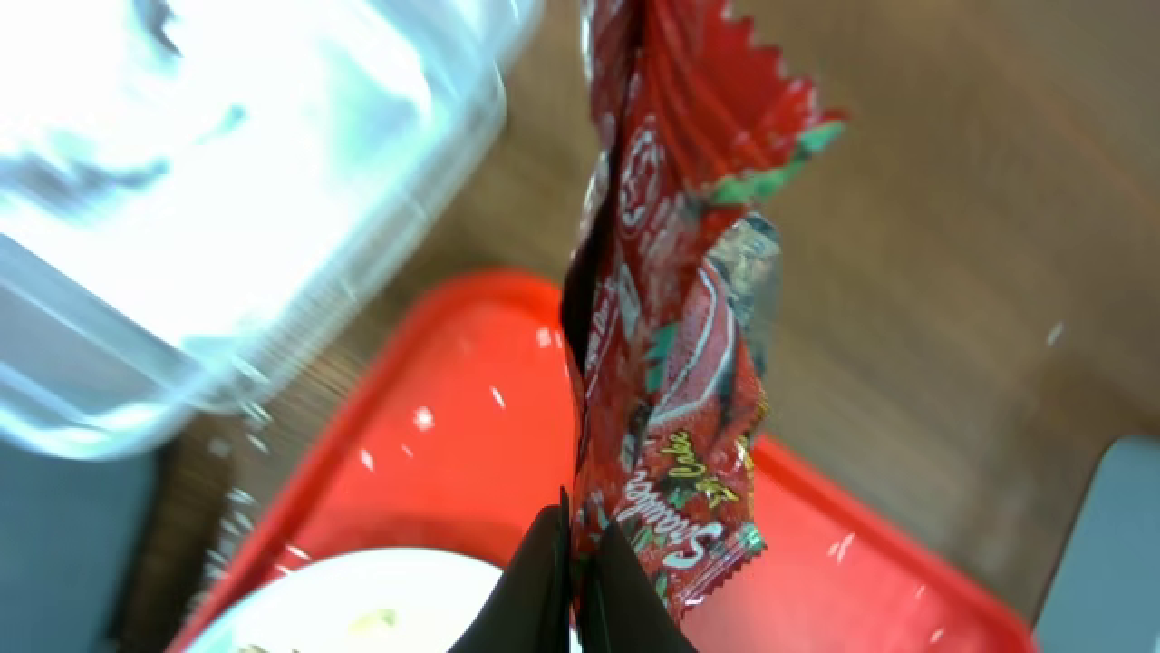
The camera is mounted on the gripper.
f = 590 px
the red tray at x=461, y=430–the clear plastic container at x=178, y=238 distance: 14 cm.
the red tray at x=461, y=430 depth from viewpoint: 26 cm.
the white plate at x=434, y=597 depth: 24 cm.
